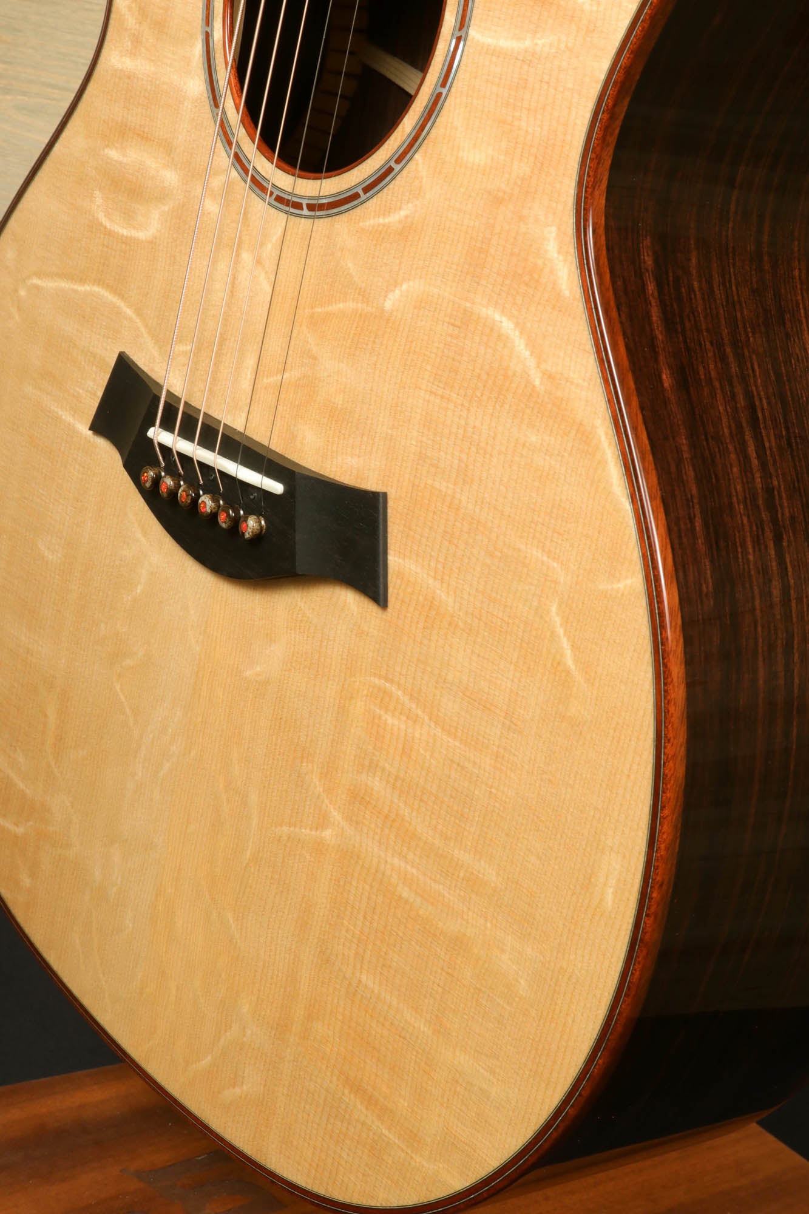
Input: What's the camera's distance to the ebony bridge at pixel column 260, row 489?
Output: 82.1 centimetres.
